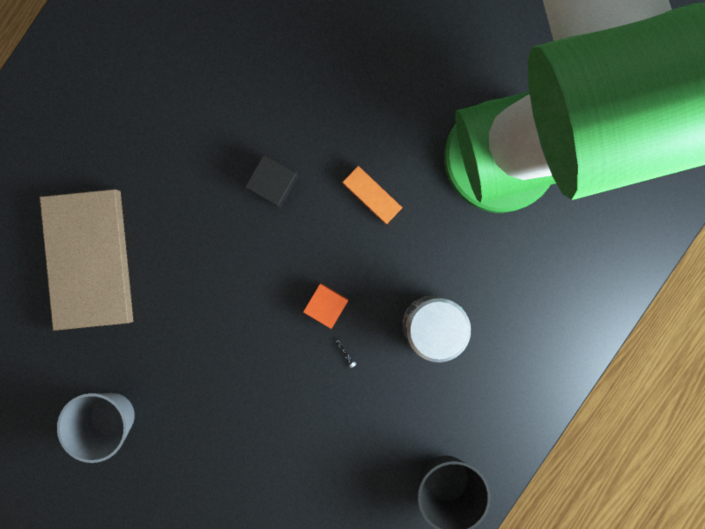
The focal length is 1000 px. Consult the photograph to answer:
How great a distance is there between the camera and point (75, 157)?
1268 millimetres

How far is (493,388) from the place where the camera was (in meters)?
1.267

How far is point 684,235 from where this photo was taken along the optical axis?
1266 millimetres

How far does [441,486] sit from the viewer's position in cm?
126.3

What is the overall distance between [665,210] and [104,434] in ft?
2.501

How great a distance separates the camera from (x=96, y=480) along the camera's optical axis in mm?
1268

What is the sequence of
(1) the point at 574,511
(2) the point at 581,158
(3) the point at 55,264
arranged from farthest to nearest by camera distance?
(1) the point at 574,511 → (3) the point at 55,264 → (2) the point at 581,158

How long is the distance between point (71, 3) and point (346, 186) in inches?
16.52

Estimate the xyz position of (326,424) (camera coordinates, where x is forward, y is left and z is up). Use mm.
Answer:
(1268, 33, -202)

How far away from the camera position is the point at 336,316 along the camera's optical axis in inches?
48.32

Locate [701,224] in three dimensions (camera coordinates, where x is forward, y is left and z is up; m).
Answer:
(1.266, -0.441, 0.051)

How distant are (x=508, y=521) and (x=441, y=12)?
1.166 meters

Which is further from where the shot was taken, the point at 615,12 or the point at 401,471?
the point at 401,471

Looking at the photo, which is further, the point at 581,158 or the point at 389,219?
the point at 389,219

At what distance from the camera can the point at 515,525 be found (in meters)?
2.047

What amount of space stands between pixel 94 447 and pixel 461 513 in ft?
1.478

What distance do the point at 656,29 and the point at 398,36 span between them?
25.82 inches

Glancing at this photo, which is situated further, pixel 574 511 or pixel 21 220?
pixel 574 511

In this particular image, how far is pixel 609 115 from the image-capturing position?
2.047 feet

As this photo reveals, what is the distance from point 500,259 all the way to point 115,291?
1.585 ft

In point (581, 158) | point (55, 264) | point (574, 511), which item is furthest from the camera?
point (574, 511)

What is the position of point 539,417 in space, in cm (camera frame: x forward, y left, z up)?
(126.7, -23.7, -19.3)

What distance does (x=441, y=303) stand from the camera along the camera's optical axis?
115.7 centimetres
